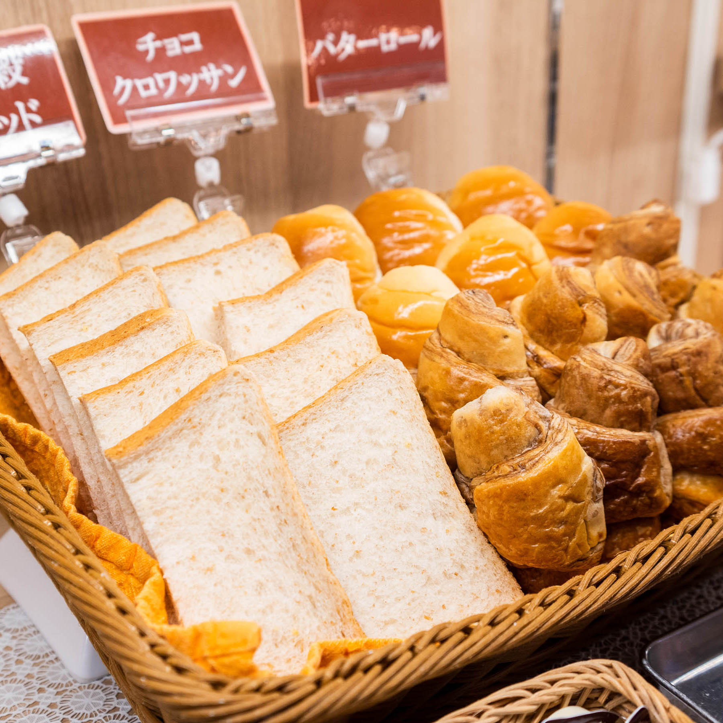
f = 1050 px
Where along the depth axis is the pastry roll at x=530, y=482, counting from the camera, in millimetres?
Maybe 379 mm.
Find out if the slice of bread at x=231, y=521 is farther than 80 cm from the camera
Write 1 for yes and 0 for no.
0
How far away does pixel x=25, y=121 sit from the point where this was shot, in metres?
Roughly 0.500 m.
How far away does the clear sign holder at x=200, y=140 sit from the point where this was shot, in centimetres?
Maybe 54.8 cm.
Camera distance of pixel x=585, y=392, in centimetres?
Somewhere near 42.0 cm.
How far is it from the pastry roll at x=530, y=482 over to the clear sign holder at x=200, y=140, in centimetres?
Somewhere around 27.4 cm.
